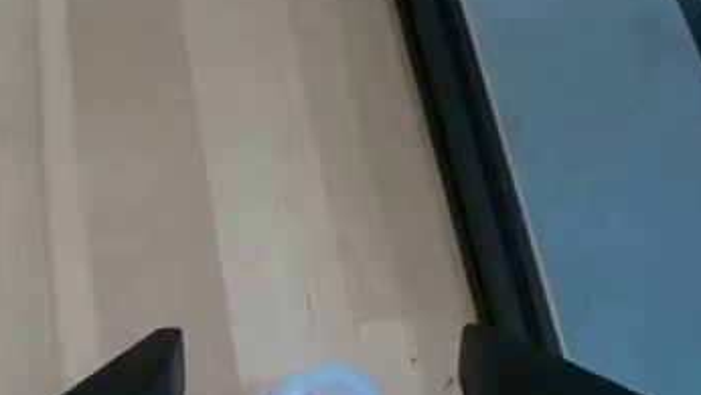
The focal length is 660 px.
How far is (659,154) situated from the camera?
157.5cm

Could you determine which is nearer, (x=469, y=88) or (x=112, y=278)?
(x=112, y=278)

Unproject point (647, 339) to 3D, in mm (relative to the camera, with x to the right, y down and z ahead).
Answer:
(604, 294, 1384)

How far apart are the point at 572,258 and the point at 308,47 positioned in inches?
48.30

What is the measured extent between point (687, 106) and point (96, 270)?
5.592ft

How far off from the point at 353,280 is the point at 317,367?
0.123ft

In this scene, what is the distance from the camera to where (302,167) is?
266 mm

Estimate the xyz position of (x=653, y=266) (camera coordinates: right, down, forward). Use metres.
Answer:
(0.641, 0.151, 1.456)

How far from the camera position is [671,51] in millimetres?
1711

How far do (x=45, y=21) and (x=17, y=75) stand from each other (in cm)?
2.8

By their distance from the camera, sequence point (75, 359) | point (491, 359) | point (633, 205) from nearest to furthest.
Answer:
1. point (491, 359)
2. point (75, 359)
3. point (633, 205)

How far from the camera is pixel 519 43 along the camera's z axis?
1.58 m

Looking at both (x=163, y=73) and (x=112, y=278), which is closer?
(x=112, y=278)

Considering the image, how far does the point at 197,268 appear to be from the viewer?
23.7 cm

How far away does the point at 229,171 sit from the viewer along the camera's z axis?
25.6cm

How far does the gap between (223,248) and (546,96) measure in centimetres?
140.6

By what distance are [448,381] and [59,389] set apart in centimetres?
14.3

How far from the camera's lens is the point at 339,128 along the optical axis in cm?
27.8

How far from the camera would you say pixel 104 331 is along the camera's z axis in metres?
0.22

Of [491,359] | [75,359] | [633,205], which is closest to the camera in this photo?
[491,359]

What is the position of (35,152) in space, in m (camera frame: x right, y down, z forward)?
(-0.118, -0.017, 0.234)

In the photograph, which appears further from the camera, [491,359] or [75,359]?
[75,359]

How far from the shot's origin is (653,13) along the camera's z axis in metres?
1.74
